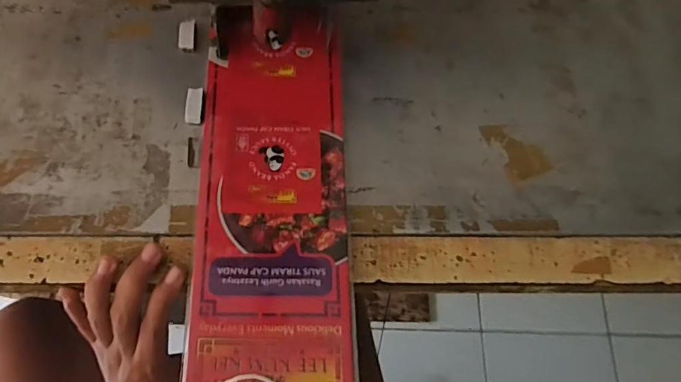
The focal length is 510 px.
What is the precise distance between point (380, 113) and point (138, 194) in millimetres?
192

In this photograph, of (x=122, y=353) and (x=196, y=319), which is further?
(x=122, y=353)

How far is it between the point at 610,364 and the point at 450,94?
1.140m

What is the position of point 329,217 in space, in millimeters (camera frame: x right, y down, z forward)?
(-9, 19, 358)

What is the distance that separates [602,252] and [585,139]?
0.088 metres

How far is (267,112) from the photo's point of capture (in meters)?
0.387

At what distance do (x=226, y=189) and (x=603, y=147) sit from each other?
11.07 inches

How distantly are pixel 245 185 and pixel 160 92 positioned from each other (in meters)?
0.105

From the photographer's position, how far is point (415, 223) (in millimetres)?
369

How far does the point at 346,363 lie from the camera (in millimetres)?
317

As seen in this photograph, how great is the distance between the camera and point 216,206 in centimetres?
35.2

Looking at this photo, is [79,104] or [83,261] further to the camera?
[79,104]

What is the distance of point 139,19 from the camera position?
16.25 inches

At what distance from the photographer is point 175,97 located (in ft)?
1.263

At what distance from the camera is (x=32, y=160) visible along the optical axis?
1.163 ft

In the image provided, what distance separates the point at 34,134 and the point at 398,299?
96.4 cm

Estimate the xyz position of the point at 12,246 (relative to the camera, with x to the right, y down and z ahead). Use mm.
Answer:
(-233, 39, 333)

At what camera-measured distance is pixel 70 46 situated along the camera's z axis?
395 mm

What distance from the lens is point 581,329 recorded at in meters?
1.347

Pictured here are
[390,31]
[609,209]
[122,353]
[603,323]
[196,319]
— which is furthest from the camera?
[603,323]

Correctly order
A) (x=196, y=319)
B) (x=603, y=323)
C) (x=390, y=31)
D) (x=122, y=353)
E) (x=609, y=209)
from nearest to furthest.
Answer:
(x=196, y=319), (x=122, y=353), (x=609, y=209), (x=390, y=31), (x=603, y=323)

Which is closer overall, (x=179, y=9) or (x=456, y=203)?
(x=456, y=203)

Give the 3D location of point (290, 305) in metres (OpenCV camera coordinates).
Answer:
(-0.033, 0.075, 0.329)
